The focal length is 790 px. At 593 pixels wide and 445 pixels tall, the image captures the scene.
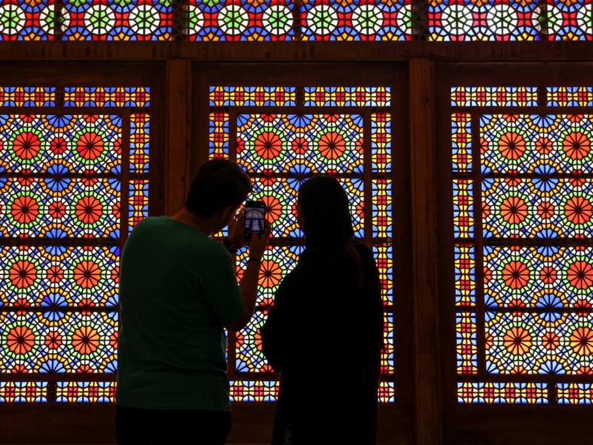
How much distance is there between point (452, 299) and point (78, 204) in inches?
70.2

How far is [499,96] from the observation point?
373cm

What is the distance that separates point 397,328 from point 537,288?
0.67 meters

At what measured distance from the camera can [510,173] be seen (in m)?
3.68

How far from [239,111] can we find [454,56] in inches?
41.2

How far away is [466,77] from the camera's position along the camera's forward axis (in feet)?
12.3

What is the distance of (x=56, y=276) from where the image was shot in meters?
3.62

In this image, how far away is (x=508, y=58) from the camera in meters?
3.70

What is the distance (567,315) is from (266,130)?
64.3 inches

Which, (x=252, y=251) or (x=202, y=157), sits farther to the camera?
(x=202, y=157)

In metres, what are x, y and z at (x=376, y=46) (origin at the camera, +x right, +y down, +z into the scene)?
(0.38, -0.83, 3.70)

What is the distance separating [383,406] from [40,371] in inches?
61.7

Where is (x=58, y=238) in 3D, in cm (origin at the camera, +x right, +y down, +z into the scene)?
(-110, 8, 363)

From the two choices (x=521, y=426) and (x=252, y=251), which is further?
(x=521, y=426)

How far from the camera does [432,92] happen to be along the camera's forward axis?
12.0 feet

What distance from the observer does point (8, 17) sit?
3.74 metres

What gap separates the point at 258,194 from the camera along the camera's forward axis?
3.67 m

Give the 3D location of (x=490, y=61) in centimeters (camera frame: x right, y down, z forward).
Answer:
(92, -76, 371)

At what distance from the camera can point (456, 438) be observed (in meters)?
3.56

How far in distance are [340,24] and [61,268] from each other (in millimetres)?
1737
